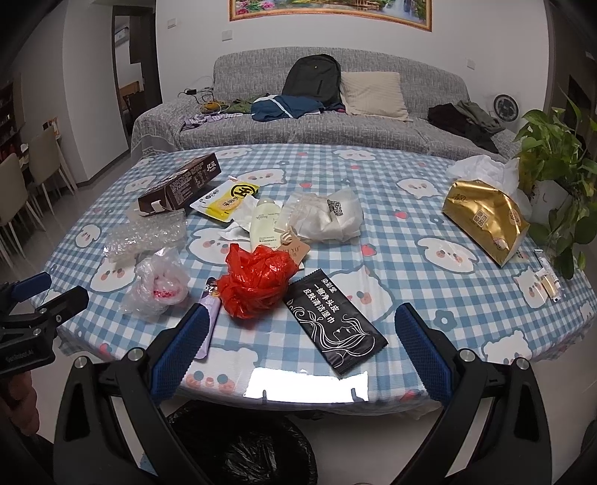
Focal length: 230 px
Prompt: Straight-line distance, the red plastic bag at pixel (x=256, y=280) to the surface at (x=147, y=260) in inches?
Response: about 5.0 in

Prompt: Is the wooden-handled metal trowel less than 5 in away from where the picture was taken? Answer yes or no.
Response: wooden-handled metal trowel not visible

